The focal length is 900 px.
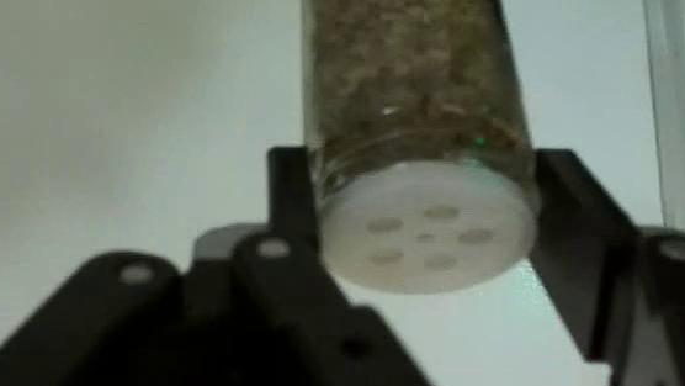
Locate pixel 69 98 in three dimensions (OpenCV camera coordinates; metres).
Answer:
(-0.145, -0.050, 0.464)

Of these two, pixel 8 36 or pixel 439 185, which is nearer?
pixel 439 185

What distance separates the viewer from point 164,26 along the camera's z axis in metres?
0.50

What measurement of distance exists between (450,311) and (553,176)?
0.987 ft

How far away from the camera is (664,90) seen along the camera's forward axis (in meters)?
0.56

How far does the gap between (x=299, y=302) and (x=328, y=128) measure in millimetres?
55

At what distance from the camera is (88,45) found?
18.93 inches

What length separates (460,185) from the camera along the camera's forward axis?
5.94 inches

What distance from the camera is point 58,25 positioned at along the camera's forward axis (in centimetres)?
48.2

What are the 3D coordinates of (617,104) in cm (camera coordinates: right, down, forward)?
(16.1, -5.3, 54.9)

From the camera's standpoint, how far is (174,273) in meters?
0.12

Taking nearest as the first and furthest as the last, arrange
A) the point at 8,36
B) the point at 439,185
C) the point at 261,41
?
the point at 439,185 < the point at 8,36 < the point at 261,41

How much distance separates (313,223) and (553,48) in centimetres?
45.1

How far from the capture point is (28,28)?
1.567ft

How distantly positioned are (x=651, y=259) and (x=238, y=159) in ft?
1.16

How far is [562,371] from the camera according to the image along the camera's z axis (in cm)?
44.8

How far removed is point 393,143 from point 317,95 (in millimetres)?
25

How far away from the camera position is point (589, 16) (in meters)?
0.58

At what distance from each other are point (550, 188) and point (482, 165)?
0.02 meters

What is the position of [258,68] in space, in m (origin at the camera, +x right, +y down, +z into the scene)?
(-0.047, -0.070, 0.498)

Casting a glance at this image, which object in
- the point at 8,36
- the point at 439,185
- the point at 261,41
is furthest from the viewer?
the point at 261,41

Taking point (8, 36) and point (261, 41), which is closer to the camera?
point (8, 36)
